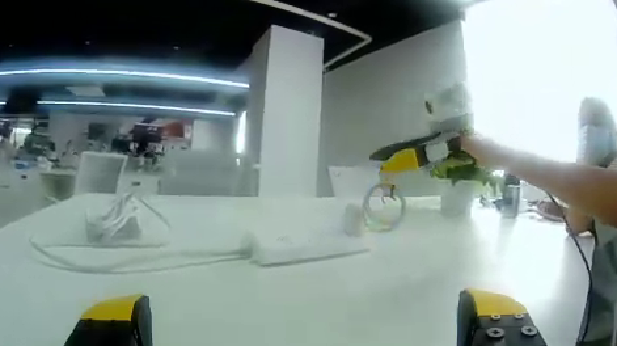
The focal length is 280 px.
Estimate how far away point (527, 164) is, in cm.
29.3
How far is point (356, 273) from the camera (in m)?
0.339
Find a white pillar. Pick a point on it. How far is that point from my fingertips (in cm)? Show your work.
Where the fingertips would meet: at (291, 276), depth ≈ 12.4 cm
White pillar: at (287, 59), depth ≈ 289.0 cm
Forward = object depth - fingertip depth = 289.0 - 12.4 = 276.6 cm
Right of the fingertips ≈ -10.0 cm
Down from the fingertips ≈ -125.9 cm
Distance = √(forward² + right² + down²) = √(276.6² + (-10.0)² + (-125.9)²) = 304.1 cm
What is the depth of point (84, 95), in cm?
357.2
